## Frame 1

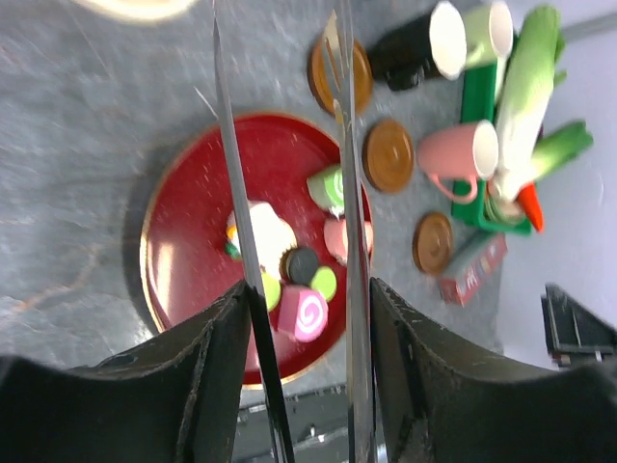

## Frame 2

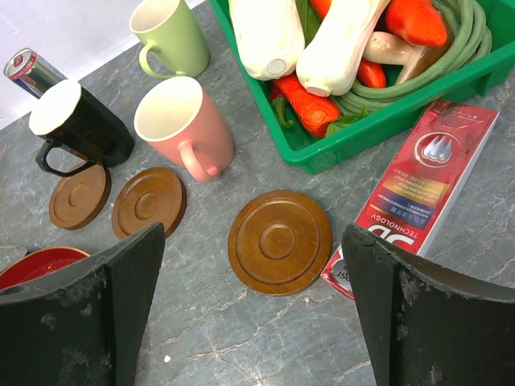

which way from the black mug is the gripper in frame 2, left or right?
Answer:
Right.
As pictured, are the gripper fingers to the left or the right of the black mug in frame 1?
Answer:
Left.
